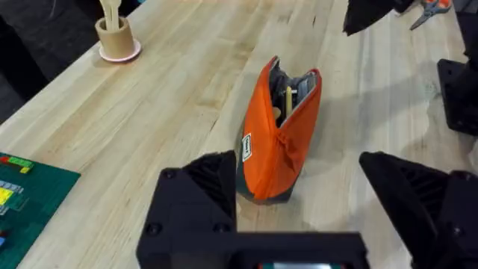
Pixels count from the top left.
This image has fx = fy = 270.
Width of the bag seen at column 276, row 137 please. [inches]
3.7 inches

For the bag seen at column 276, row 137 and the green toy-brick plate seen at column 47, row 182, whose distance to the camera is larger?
the green toy-brick plate

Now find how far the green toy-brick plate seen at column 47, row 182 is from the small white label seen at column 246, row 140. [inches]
11.0 inches

